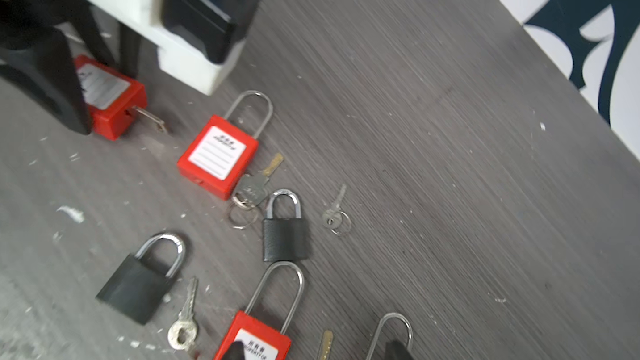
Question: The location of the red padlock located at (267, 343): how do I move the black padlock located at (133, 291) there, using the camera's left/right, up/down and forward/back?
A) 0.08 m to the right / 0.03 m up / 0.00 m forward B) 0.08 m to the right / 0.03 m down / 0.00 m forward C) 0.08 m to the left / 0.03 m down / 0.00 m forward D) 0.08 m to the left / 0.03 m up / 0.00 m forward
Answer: B

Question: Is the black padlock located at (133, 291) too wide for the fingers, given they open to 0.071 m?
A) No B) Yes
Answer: A

